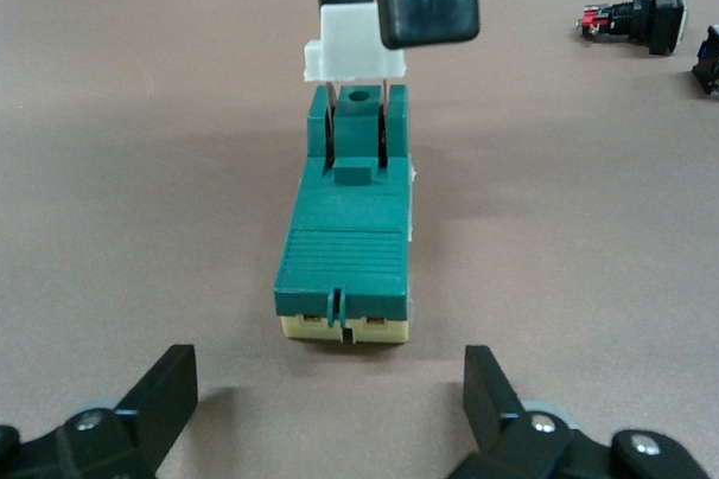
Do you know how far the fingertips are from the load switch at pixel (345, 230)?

52 millimeters

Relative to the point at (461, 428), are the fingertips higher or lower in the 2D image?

higher

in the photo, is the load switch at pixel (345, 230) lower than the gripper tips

no

